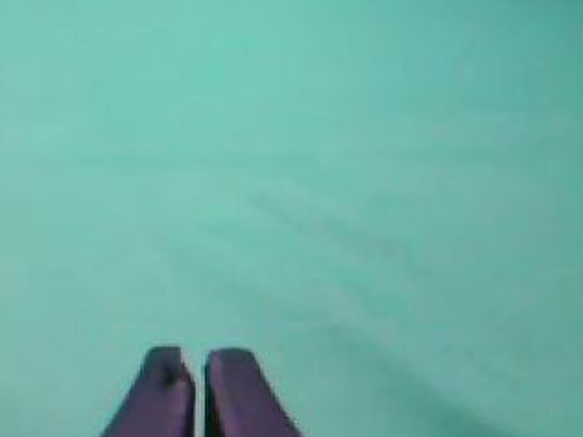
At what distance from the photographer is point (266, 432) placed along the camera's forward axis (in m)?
0.093

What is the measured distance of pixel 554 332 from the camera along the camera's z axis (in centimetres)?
33.0

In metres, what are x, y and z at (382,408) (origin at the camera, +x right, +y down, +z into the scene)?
(0.029, 0.061, 0.303)

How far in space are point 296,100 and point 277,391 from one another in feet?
0.578

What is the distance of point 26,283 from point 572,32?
31.9 centimetres

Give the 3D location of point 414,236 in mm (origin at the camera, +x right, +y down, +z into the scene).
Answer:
(48, 7, 366)

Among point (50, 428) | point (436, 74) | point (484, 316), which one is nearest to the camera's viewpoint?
point (50, 428)

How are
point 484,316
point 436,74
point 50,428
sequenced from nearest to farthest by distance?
point 50,428
point 484,316
point 436,74

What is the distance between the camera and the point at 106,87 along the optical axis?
17.52 inches

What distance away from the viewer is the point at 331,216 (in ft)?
1.228

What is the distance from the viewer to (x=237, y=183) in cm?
39.0

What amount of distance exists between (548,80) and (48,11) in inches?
10.81

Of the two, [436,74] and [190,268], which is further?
[436,74]

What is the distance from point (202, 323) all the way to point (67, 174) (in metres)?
0.108

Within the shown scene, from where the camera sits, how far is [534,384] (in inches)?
12.32

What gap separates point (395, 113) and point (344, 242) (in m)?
0.096

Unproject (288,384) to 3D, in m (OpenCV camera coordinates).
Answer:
(-0.001, 0.055, 0.308)

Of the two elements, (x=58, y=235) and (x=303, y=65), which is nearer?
(x=58, y=235)

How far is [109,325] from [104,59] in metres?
0.191

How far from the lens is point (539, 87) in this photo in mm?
452

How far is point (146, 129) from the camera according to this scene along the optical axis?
41.8cm

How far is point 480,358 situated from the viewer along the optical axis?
0.320 meters

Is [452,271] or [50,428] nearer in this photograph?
[50,428]
